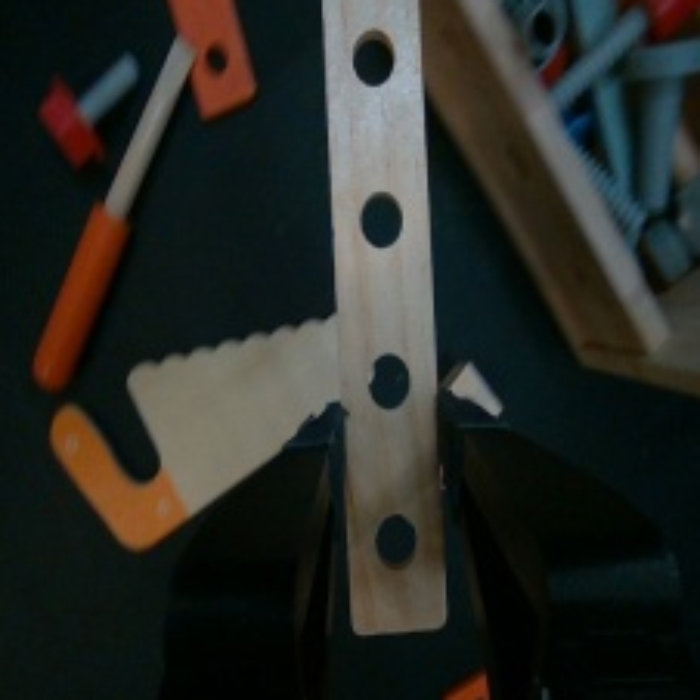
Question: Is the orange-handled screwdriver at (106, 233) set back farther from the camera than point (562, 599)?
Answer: yep

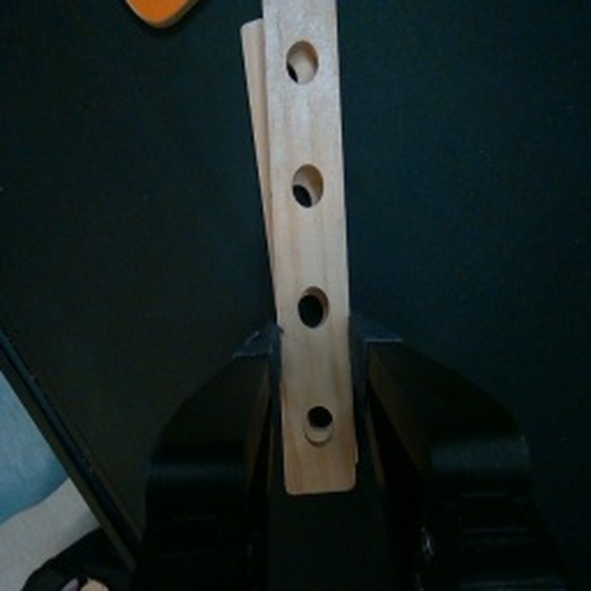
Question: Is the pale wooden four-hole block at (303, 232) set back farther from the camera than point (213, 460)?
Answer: yep

